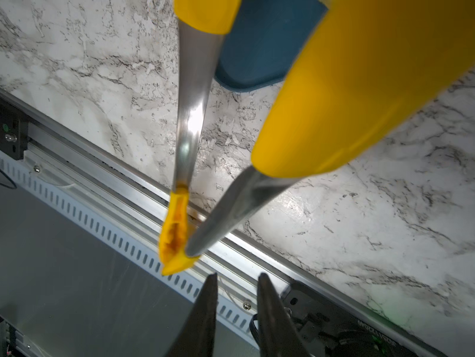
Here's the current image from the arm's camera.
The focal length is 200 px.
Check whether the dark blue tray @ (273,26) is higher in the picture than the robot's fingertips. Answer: yes
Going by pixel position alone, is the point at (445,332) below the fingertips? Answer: yes
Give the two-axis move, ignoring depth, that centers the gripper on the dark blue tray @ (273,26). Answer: right: 30 millimetres, up: 117 millimetres
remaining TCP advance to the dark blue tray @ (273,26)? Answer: 147 millimetres
